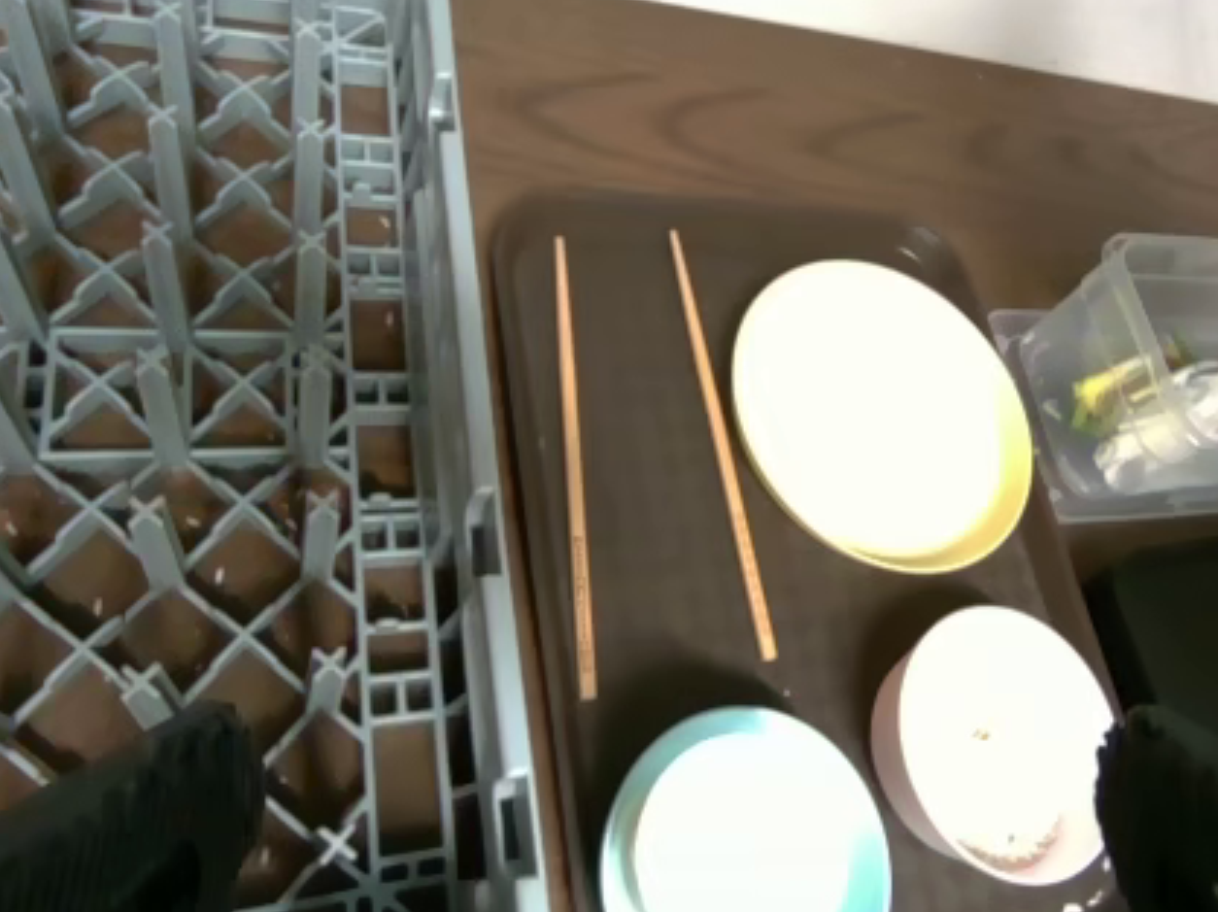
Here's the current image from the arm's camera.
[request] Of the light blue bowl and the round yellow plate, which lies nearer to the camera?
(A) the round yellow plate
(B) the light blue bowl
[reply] (B)
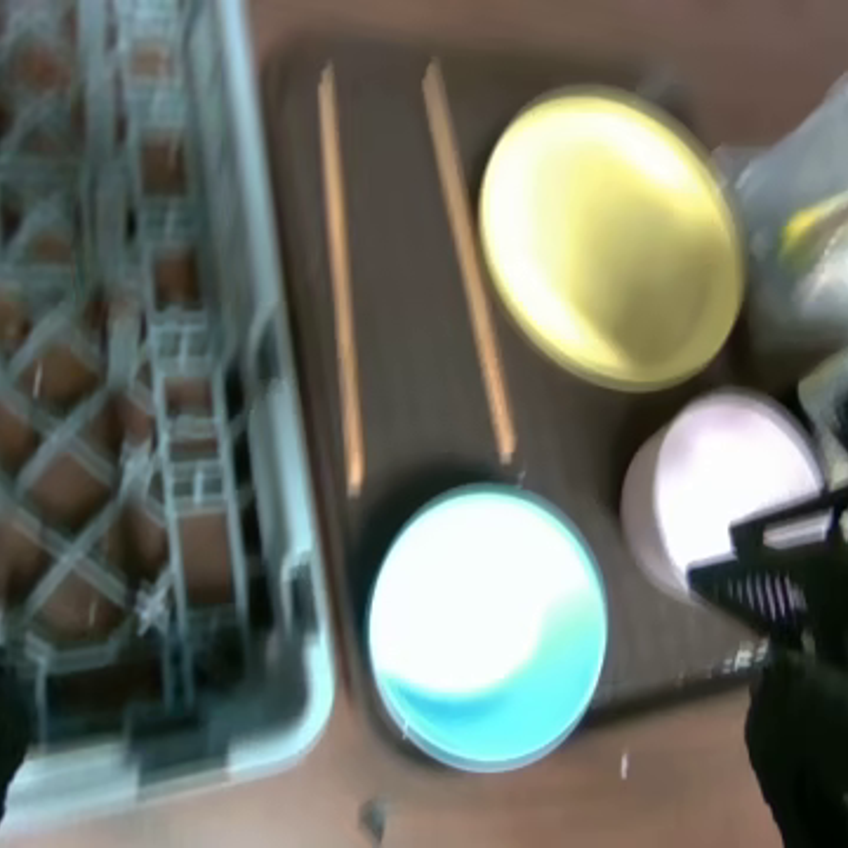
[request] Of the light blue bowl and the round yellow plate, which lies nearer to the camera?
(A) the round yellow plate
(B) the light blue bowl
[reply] (B)
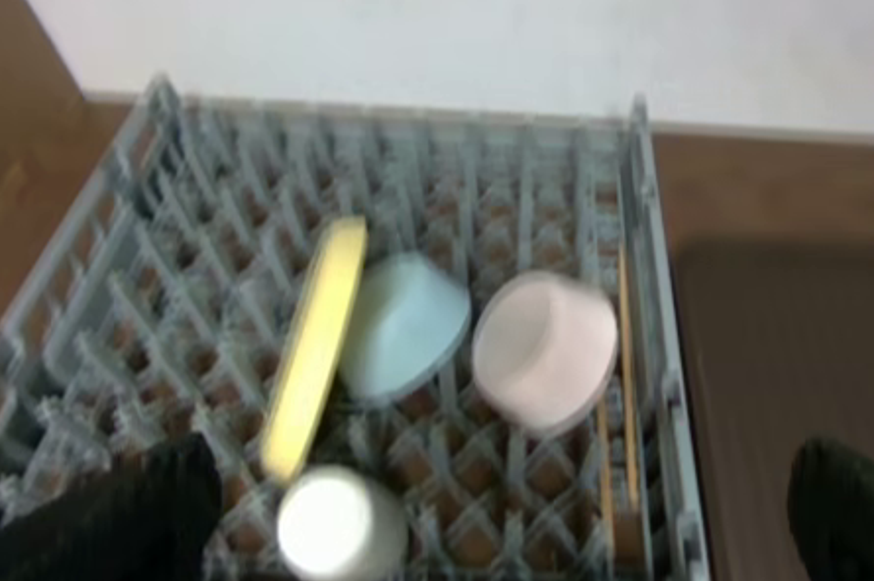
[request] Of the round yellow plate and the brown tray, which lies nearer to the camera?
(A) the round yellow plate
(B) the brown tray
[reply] (A)
